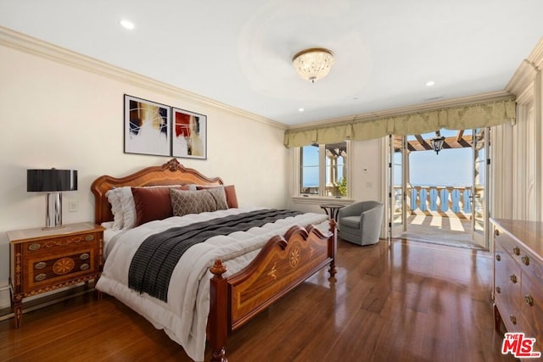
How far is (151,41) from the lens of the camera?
2.28 m

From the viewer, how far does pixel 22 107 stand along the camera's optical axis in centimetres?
220

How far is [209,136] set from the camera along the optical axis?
3.97 metres

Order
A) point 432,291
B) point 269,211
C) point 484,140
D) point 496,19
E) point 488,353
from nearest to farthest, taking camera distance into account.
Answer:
point 488,353
point 496,19
point 432,291
point 269,211
point 484,140

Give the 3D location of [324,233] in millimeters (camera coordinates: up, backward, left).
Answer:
(-625, -2789, -630)

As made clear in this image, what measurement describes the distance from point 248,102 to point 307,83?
1.17 meters

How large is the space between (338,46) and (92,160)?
115 inches

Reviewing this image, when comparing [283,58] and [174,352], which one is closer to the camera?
[174,352]

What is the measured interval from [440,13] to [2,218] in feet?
13.5

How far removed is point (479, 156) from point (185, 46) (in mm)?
4784

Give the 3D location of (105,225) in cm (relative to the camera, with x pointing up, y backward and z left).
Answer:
(-49, -259, 183)

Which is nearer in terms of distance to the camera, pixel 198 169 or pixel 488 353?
pixel 488 353

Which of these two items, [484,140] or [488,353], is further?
[484,140]

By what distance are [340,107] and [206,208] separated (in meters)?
2.95

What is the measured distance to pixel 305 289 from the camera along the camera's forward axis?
251cm

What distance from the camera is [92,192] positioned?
264 centimetres

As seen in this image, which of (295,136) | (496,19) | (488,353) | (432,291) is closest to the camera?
(488,353)

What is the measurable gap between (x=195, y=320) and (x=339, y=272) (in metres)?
2.04

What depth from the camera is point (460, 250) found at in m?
3.74

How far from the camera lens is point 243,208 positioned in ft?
11.2

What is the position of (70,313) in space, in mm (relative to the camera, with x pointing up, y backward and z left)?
(-1160, -2057, 1758)

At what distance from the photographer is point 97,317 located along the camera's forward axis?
1995 mm

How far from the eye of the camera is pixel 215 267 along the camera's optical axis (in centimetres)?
139
